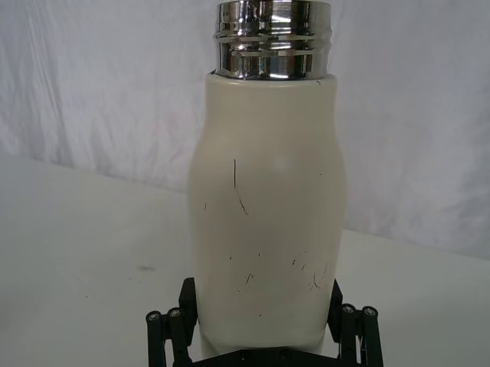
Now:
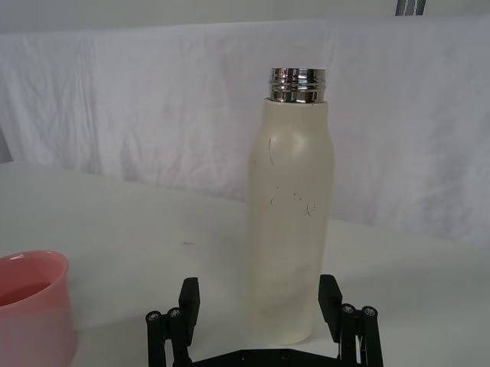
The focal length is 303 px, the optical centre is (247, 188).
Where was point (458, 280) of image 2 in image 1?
out of view
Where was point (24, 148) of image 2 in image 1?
out of view
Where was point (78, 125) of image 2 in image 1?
[41, 106]
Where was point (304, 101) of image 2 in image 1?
[286, 76]
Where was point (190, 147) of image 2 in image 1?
[168, 133]
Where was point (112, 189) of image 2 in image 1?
[74, 185]
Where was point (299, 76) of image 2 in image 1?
[274, 19]
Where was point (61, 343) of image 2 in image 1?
out of view
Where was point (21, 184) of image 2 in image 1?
out of view
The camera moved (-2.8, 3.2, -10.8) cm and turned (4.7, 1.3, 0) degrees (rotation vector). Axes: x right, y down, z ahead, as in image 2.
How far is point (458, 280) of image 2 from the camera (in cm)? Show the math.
Match in image 1: out of view, so can't triangulate
Depth ≈ 35.4 cm
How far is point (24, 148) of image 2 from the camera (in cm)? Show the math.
Match in image 1: out of view, so can't triangulate
Depth ≈ 81.5 cm
